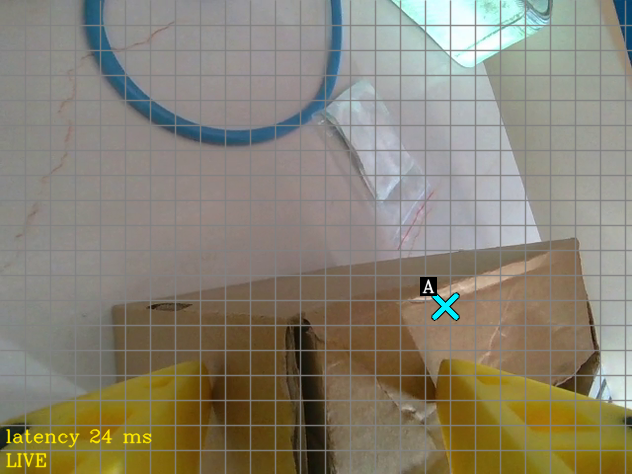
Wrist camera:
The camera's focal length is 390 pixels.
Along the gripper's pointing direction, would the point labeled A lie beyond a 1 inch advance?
no
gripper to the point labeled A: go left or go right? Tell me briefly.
right
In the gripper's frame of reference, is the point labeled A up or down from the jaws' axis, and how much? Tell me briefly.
Estimate: 0.5 inches up.
